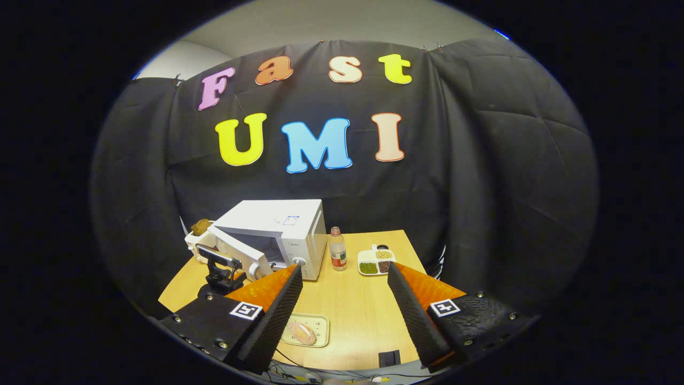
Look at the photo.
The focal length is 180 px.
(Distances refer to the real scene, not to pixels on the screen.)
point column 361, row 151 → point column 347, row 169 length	5 in
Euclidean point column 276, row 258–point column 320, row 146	25 in
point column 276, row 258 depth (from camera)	24 in
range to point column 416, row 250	39 in
